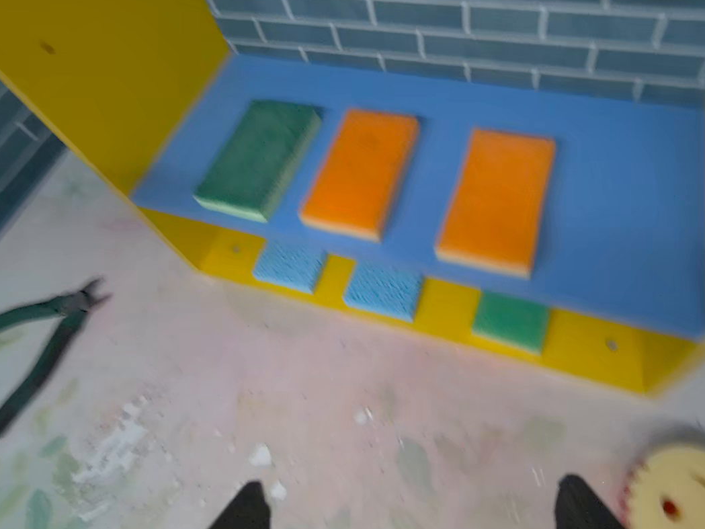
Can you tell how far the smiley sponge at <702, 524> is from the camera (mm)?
Approximately 318 mm.
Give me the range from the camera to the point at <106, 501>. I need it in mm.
Approximately 479 mm.
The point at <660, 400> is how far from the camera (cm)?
Approximately 39 cm.
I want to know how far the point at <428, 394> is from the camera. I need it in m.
Approximately 0.45 m.
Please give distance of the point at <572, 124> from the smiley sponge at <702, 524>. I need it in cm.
Approximately 31 cm.
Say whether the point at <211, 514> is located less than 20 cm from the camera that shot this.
Nope.
